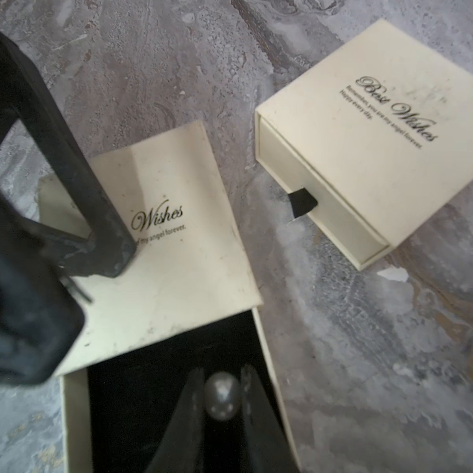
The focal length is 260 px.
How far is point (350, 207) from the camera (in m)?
0.101
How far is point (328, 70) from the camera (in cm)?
12.2
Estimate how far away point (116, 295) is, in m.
0.097
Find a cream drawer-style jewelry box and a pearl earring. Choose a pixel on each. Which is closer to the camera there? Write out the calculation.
Cream drawer-style jewelry box: pixel (172, 246), depth ~ 10.1 cm
Pearl earring: pixel (222, 395), depth ~ 7.9 cm
Depths: 7.9 < 10.1
Closer to the camera: pearl earring
